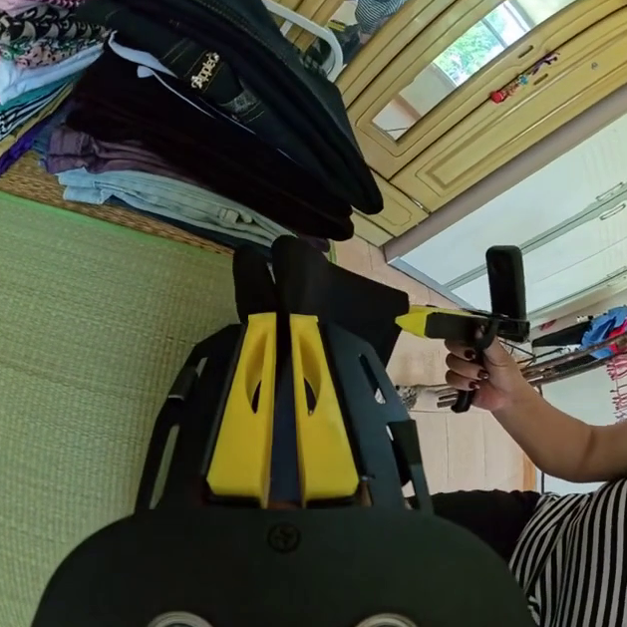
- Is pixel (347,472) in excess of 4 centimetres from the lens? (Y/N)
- Y
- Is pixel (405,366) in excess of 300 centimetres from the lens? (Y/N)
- N
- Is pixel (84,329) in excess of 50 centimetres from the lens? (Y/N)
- N
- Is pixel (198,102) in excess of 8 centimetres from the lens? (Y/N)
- Y
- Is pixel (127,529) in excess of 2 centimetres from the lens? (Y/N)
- Y
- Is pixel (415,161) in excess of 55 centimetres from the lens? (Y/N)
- Y
